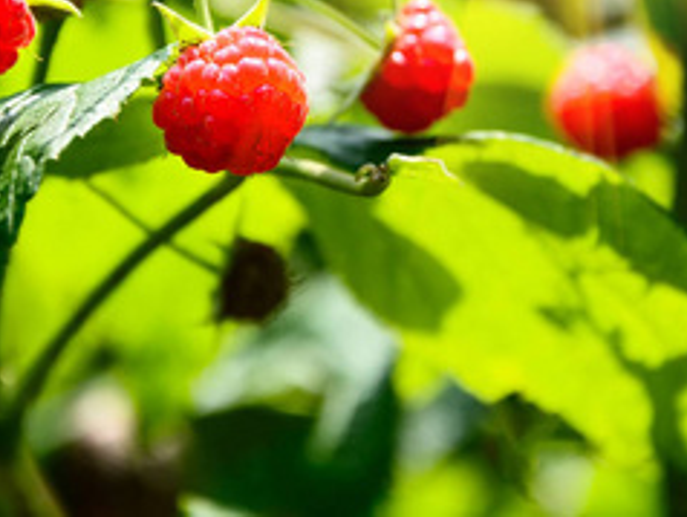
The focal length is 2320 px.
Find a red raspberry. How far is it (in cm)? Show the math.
Location: (232, 102)
Opposite edges: (168, 148), (292, 62)
Apparent size = sqrt((292 - 168)**2 + (148 - 62)**2) = 151 px
True size ~ 1.9 cm
Depth = focal length * true size / apparent size = 2320 * 1.9 / 151 = 29.2 cm
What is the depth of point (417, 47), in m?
0.328
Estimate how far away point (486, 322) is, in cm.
36.3
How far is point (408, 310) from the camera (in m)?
0.370
